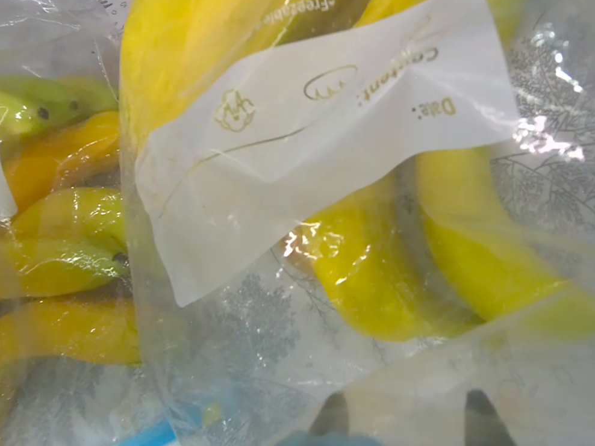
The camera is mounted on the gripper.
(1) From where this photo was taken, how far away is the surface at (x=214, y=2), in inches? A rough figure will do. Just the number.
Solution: 6
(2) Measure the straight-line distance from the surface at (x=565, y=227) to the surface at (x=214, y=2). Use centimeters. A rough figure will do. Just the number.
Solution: 16
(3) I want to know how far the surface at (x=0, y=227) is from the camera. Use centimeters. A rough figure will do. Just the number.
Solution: 25
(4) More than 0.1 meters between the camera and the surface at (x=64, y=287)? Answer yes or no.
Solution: yes
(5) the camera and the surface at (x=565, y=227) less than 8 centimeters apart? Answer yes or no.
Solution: no
